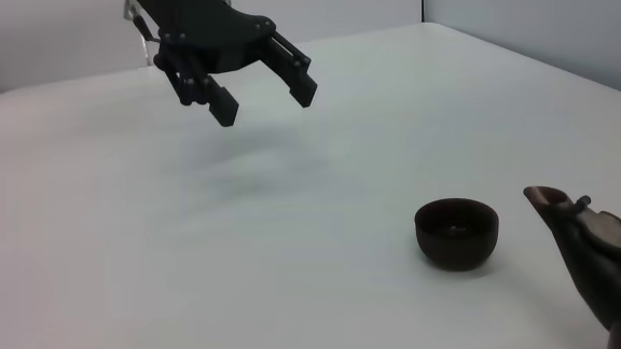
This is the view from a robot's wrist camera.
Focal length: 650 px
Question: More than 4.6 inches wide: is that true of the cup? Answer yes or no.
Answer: no

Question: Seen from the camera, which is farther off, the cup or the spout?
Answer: the cup

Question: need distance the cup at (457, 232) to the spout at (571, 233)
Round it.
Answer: 5 inches

